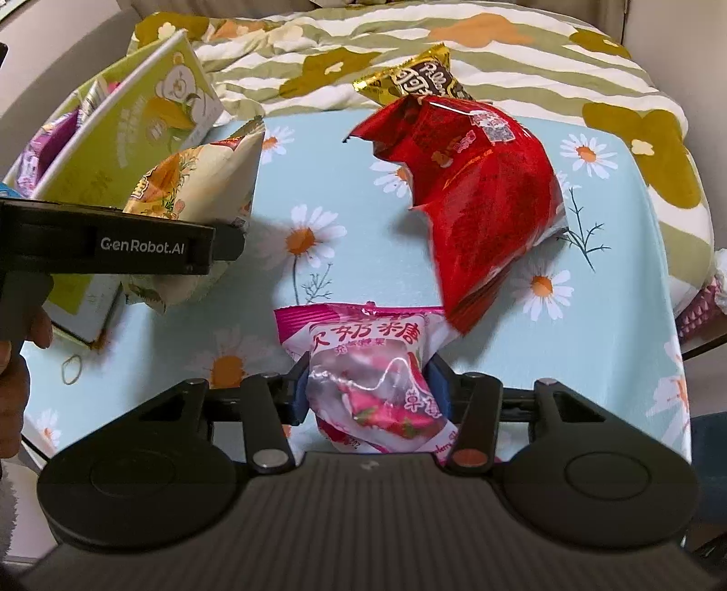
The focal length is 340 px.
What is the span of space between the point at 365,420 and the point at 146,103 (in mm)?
301

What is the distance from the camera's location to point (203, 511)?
0.130 feet

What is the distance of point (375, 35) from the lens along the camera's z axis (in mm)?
726

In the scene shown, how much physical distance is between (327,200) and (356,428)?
0.576ft

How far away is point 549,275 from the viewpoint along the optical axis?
0.182 m

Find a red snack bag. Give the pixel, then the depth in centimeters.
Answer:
[477,191], 12.8 centimeters

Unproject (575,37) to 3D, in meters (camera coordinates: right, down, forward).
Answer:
(0.570, -0.678, 0.608)

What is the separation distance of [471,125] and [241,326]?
17.5 centimetres

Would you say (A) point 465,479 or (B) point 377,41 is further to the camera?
(B) point 377,41

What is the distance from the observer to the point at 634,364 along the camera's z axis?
13.9cm

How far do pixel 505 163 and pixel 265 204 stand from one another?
0.186 metres

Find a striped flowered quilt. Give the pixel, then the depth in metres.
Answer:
[500, 50], 0.603 metres

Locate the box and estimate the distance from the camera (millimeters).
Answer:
(136,132), 217 millimeters

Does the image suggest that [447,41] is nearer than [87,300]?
No

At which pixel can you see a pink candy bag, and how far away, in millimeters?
(368,354), 112 millimeters

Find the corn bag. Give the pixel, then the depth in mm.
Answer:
(204,182), 149 mm

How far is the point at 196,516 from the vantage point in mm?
38

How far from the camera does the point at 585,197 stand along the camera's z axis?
0.660 ft

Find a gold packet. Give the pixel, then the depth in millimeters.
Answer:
[413, 77], 200 millimeters

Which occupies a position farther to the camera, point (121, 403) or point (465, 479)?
point (121, 403)

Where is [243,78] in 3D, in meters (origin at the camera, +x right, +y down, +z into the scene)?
(-0.340, -0.556, 0.751)

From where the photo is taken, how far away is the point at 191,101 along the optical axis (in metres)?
0.275

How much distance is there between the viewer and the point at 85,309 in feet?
0.666
